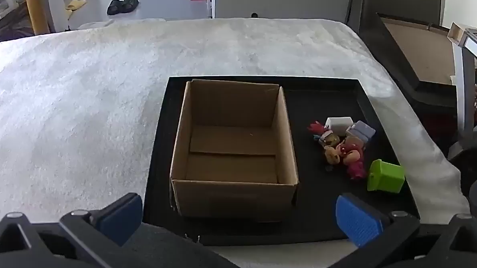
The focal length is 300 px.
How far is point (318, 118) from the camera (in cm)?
52.7
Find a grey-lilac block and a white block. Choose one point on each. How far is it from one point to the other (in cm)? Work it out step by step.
Grey-lilac block: at (361, 129), depth: about 45.9 cm
White block: at (338, 124), depth: about 47.4 cm
Offset across the image: about 3.6 cm
Depth offset = 47.4 - 45.9 = 1.5 cm
Straight-line distance = sqrt(offset across the image^2 + depth offset^2) = sqrt(3.6^2 + 1.5^2) = 3.9 cm
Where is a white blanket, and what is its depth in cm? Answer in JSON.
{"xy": [43, 117], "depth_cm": 50.6}
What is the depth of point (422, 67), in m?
0.70
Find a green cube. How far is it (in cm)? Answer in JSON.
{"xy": [386, 176], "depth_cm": 38.6}
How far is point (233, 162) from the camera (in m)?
0.44
